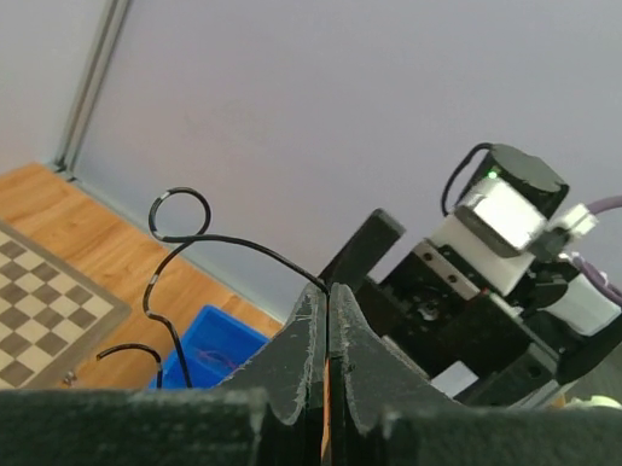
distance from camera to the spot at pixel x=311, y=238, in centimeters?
99.6 cm
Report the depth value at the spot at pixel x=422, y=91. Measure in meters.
0.834 m
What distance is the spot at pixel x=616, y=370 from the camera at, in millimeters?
3699 mm
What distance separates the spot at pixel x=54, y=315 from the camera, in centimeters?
72.5 cm
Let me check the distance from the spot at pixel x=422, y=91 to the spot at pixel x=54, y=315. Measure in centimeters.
63.9 cm
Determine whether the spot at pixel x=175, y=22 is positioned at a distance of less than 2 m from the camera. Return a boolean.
true
